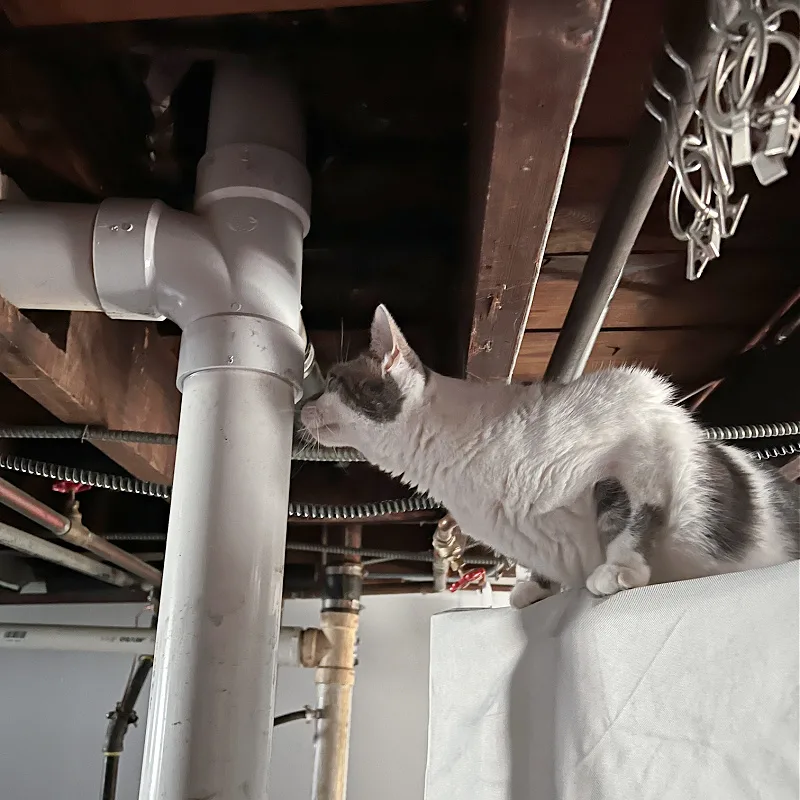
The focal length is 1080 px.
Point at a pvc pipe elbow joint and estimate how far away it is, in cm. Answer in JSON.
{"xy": [216, 263], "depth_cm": 100.3}
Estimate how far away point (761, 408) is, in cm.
133.9
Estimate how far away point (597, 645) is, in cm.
87.6
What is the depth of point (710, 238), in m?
0.847
